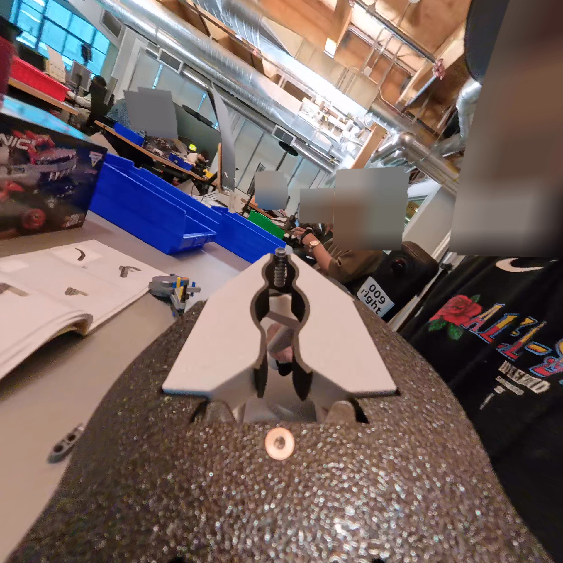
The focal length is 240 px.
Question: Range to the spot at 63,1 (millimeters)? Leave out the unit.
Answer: 4666

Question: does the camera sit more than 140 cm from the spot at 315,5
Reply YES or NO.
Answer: YES

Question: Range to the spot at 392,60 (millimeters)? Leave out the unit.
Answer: 3084

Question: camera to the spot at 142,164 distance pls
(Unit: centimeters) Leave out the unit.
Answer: 309.2

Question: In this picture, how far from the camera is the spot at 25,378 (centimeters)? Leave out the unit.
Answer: 17.2

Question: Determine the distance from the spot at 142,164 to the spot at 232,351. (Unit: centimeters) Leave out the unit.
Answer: 384.4

